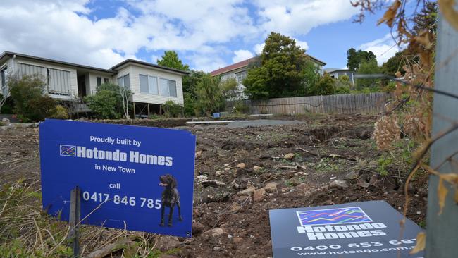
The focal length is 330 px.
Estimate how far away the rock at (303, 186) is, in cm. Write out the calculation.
Edge pixels: (295, 186), (309, 186)
Actual size ≈ 14.3 cm
Apparent size = 309 - 295 = 14 px
Depth = focal length × actual size / apparent size = 330 × 14.3 / 14 = 337.1 cm
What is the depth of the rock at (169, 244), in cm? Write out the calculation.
Edge pixels: (156, 243), (180, 243)
Actual size ≈ 15.8 cm
Apparent size = 180 - 156 = 24 px
Depth = focal length × actual size / apparent size = 330 × 15.8 / 24 = 217.2 cm
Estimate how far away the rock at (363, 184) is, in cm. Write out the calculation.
Edge pixels: (356, 181), (369, 186)
Actual size ≈ 11.7 cm
Apparent size = √((369 - 356)² + (186 - 181)²) = 14 px
Depth = focal length × actual size / apparent size = 330 × 11.7 / 14 = 275.8 cm
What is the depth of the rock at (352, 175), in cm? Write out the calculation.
Edge pixels: (344, 176), (359, 174)
Actual size ≈ 14.3 cm
Apparent size = √((359 - 344)² + (176 - 174)²) = 15 px
Depth = focal length × actual size / apparent size = 330 × 14.3 / 15 = 314.6 cm
